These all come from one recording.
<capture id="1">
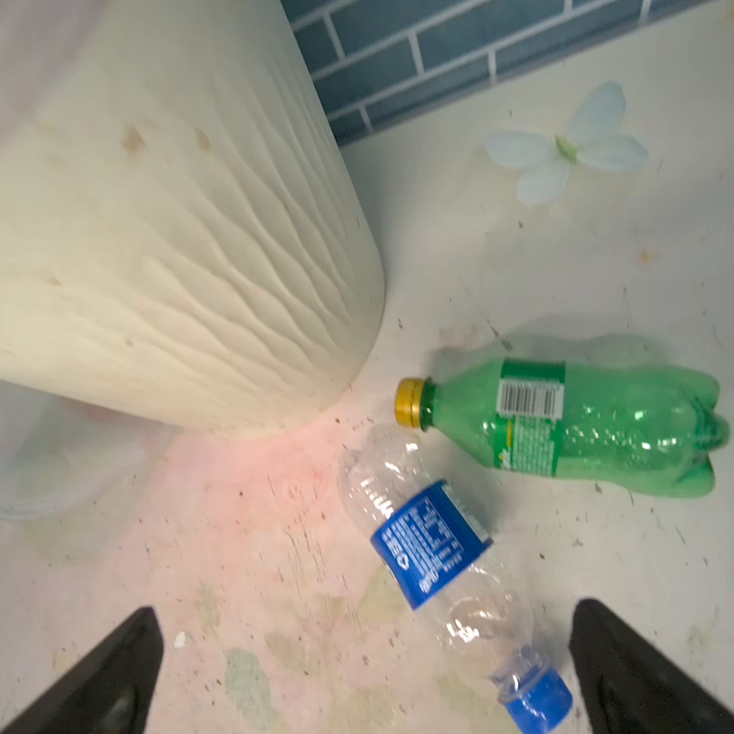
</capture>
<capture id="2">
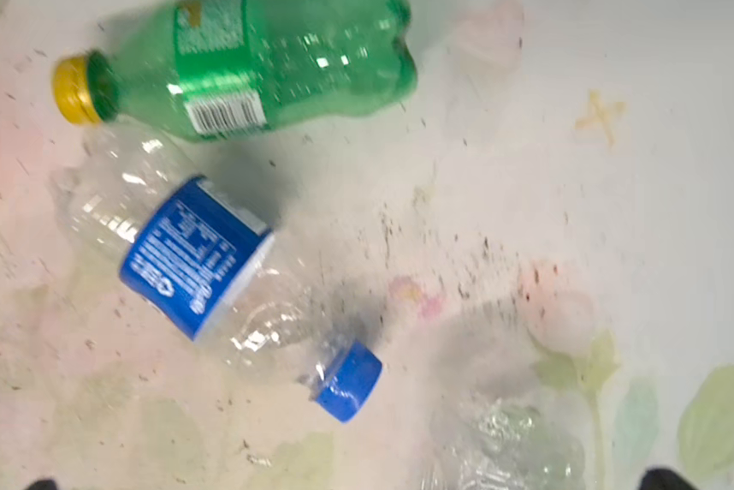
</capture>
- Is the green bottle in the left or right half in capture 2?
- Left
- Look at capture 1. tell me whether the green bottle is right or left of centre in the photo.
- Right
